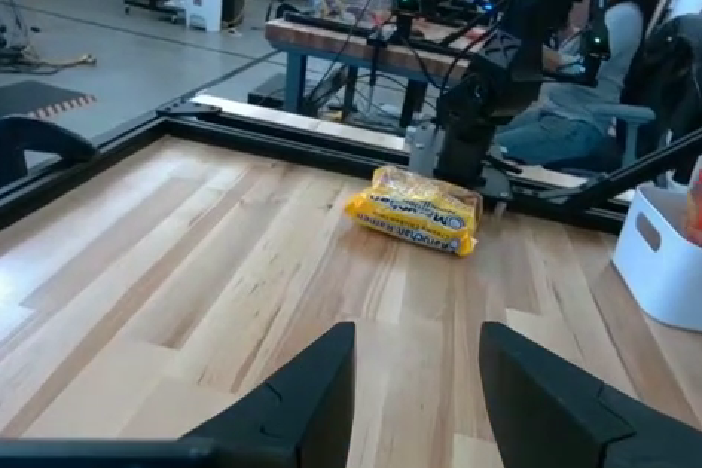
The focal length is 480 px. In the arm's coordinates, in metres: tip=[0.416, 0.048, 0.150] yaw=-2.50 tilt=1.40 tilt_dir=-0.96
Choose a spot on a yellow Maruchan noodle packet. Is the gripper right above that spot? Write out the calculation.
Yellow Maruchan noodle packet: pixel (412, 207)
Going straight down, the gripper lands: below the picture
Gap right in the picture ≈ 0.039 m
Gap up in the picture ≈ 0.351 m
Picture right, in the arm's axes = (cos(yaw), sin(yaw)) = (cos(-2.50), sin(-2.50)) = (-0.801, -0.598)
Picture up, in the arm's axes = (-sin(yaw), cos(yaw)) = (0.598, -0.801)
Move = gap right × picture right + gap up × picture up = 0.039 × (-0.801, -0.598) + 0.351 × (0.598, -0.801) = (0.179, -0.304) m
Target = tip + move = (0.416, 0.048) + (0.179, -0.304) = (0.595, -0.256) m
Length of the move = √(0.179² + (-0.304)²) = 0.353 m
Lined up (within 0.02 m)? 0.353 ≥ 0.02, so no
